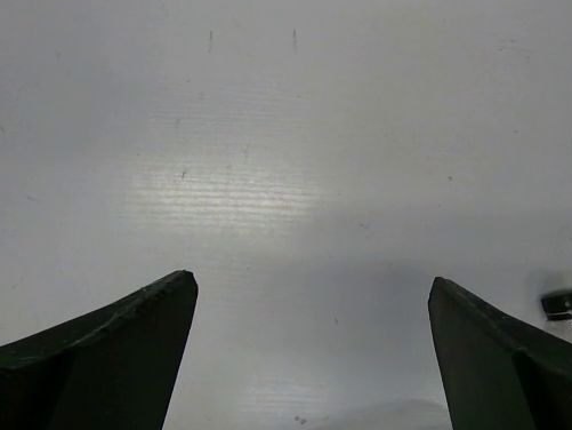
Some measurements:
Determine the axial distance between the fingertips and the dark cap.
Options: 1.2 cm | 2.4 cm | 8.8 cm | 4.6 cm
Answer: 8.8 cm
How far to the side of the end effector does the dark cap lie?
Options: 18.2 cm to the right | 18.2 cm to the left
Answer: 18.2 cm to the right
